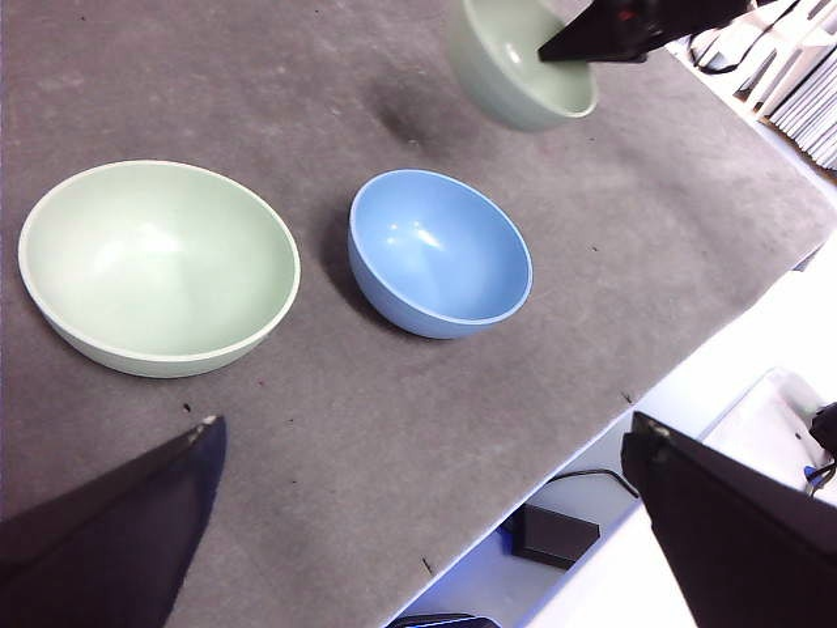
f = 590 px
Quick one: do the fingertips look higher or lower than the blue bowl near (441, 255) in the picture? Lower.
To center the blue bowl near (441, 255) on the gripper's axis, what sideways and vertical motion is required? 1.1 cm to the right / 5.0 cm down.
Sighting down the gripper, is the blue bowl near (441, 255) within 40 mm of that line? No.
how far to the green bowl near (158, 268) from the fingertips Approximately 29.7 cm.
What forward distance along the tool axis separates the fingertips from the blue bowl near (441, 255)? Approximately 34.5 cm.
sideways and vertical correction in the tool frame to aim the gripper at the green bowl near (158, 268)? 16.8 cm to the left / 3.2 cm down.
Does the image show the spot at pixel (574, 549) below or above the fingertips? Below.
